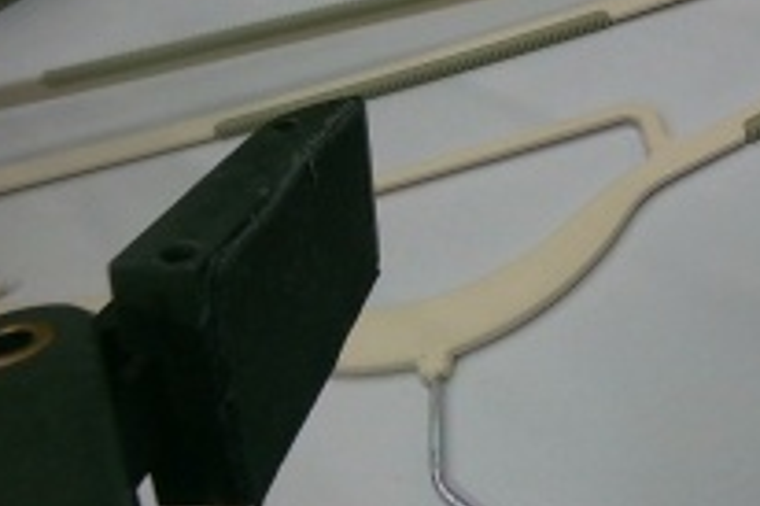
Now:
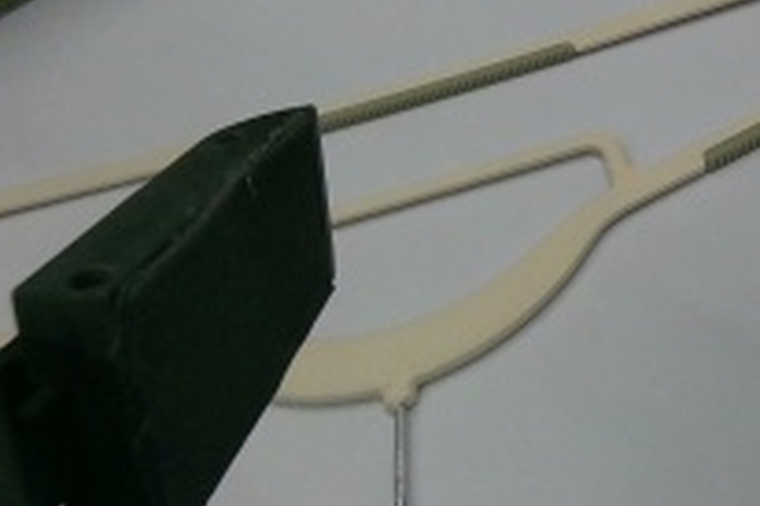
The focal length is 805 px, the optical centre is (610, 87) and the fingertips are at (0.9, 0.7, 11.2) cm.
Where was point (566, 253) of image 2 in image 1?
[602, 224]
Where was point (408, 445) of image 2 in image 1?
[443, 416]
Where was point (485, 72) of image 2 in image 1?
[520, 40]
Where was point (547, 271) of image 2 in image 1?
[584, 243]
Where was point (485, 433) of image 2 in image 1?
[521, 406]
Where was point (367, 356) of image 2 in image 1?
[403, 327]
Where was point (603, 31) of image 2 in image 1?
out of view
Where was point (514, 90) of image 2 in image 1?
[551, 58]
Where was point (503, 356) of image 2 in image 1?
[538, 328]
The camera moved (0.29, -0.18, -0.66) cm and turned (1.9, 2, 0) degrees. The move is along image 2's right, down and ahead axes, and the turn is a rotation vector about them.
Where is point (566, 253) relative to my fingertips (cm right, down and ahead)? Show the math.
In image 1: (602, 224)
Lens distortion: small
Corrected for the turn = (602, 224) rotated by (-1.9, -2, 0) degrees = (574, 252)
Parallax in x = 574 - 566 = 8 px, too small to triangulate
Depth by eye: about 23.0 cm
Right of the camera = (x - centre x) * depth / focal length = (566 - 610) * 23.0 / 805 = -1.3 cm
Down from the camera = (y - centre y) * depth / focal length = (253 - 87) * 23.0 / 805 = 4.7 cm
Offset = (right, down, depth) - fingertips = (-1.3, 4.7, 23.0) - (0.9, 0.7, 11.2) = (-2.2, 4.0, 11.8) cm
Between the fingers? no
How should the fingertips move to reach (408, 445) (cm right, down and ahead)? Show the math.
In image 1: (443, 416)
Lens distortion: small
Corrected for the turn = (443, 416) rotated by (-1.9, -2, 0) degrees = (411, 450)
Parallax in y = 450 - 445 = 5 px, too small to triangulate
Depth by eye: about 19.8 cm
Right of the camera = (x - centre x) * depth / focal length = (408 - 610) * 19.8 / 805 = -5.0 cm
Down from the camera = (y - centre y) * depth / focal length = (445 - 87) * 19.8 / 805 = 8.8 cm
Offset = (right, down, depth) - fingertips = (-5.0, 8.8, 19.8) - (0.9, 0.7, 11.2) = (-5.9, 8.1, 8.6) cm
Between the fingers? no
